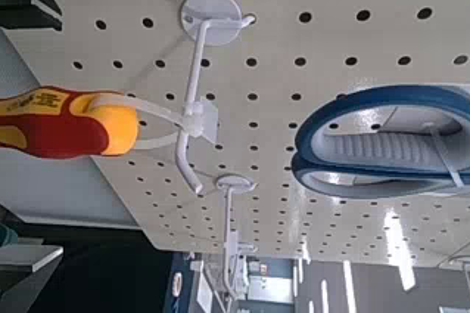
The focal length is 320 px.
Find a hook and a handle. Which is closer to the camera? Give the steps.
Hook: at (193, 76), depth ≈ 14.6 cm
Handle: at (40, 120), depth ≈ 12.5 cm
Compare the depths: 12.5 < 14.6
Closer: handle
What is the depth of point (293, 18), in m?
0.168
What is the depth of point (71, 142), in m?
0.125
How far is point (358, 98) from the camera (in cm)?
9.1
